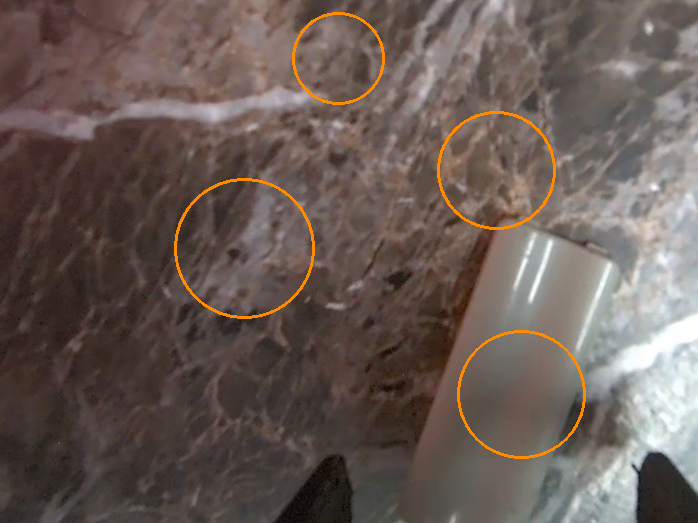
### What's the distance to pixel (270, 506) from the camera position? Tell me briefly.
Roughly 12.3 cm.

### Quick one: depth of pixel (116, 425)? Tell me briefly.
That's 12.6 cm.

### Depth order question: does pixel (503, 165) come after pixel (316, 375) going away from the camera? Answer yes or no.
No.

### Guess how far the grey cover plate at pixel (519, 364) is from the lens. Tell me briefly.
The depth is 9.2 cm.

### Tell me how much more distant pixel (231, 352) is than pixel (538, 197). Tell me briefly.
Roughly 2.5 cm.

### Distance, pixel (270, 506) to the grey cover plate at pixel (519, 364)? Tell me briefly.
About 6.1 cm, straight-line.

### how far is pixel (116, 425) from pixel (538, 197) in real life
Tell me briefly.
That's roughly 9.4 cm.

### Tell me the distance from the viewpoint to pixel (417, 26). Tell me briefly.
Around 8.7 cm.

